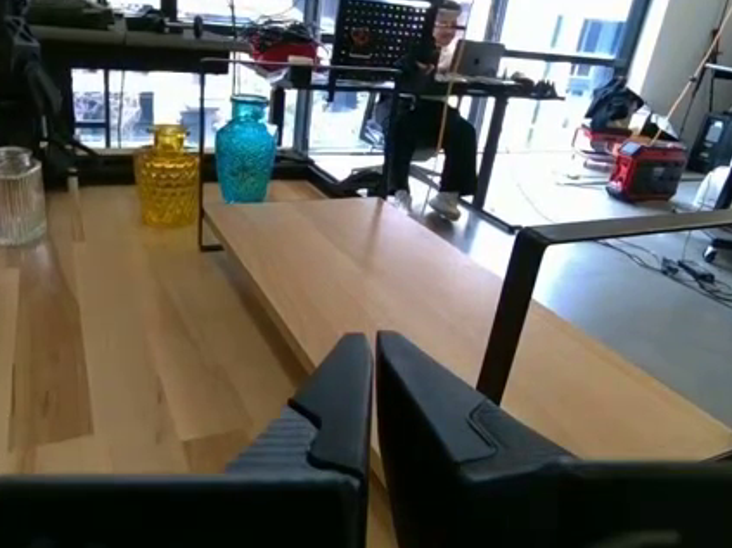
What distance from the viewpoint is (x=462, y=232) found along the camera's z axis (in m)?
3.216

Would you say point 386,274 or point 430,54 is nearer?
point 386,274

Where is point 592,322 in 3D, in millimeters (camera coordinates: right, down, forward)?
(941, 201, 2431)

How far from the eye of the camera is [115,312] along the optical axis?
0.423 metres

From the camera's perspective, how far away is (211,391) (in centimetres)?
35.8

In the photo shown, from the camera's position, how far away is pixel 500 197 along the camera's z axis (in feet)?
12.583

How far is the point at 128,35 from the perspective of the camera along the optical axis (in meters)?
1.015

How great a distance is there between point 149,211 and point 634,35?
4.905m

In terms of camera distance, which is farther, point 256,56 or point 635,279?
point 635,279

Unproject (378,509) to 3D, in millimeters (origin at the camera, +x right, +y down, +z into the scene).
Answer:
(6, 121, 294)

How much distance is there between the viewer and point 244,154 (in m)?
0.627

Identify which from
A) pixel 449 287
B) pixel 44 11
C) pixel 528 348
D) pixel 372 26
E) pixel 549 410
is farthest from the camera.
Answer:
pixel 372 26

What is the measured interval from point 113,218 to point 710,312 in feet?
9.115

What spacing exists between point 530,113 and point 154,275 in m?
4.316

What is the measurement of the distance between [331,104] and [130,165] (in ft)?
9.392

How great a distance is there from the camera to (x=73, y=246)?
0.513m

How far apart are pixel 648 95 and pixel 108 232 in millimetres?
5013

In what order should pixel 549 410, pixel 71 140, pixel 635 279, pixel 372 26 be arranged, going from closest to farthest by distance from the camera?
pixel 549 410 < pixel 71 140 < pixel 372 26 < pixel 635 279

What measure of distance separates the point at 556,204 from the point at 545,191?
0.978ft

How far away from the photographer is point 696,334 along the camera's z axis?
244.9 centimetres

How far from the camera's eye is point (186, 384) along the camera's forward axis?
1.180 feet

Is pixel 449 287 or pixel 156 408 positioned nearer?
pixel 156 408

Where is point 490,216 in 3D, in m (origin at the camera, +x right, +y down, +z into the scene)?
(0.744, -0.347, 3.457)
